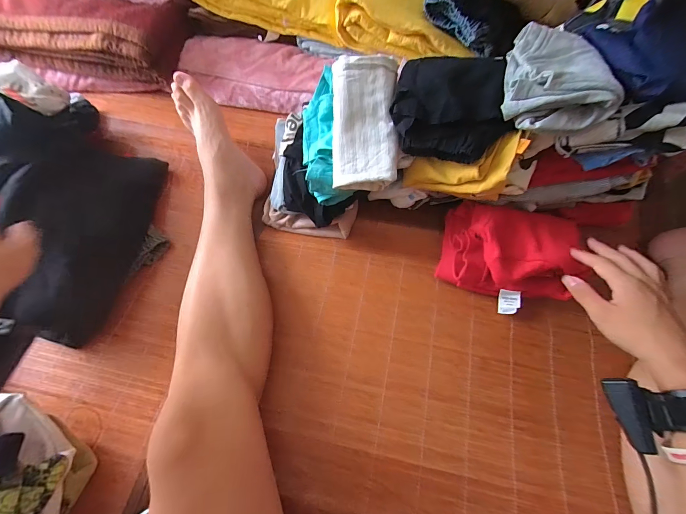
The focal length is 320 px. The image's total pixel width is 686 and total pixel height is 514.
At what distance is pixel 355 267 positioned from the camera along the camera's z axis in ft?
1.804

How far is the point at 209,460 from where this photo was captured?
314 mm

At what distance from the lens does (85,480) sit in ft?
1.310

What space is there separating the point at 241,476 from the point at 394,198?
0.438m

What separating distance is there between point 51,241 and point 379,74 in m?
0.529

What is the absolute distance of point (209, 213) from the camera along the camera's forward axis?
0.539 m

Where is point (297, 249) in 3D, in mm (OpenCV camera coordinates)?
(-81, -14, 564)

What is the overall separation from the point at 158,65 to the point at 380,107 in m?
0.544

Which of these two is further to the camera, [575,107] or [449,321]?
[449,321]

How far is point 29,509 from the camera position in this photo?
1.110 ft

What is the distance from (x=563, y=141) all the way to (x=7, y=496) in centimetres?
74.9

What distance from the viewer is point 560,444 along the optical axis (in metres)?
0.431

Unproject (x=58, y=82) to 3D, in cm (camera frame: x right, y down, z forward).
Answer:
(-66.2, -40.5, 73.5)

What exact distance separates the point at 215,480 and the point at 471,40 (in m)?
0.817

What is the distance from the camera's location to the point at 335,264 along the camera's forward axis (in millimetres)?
553

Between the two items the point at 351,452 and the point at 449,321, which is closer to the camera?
the point at 351,452

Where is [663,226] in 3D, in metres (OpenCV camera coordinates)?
(0.661, -0.063, 0.654)

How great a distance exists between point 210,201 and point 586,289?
0.576 meters

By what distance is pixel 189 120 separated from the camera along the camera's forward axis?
0.608 meters

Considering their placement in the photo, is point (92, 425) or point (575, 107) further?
point (92, 425)

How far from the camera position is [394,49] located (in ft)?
2.158
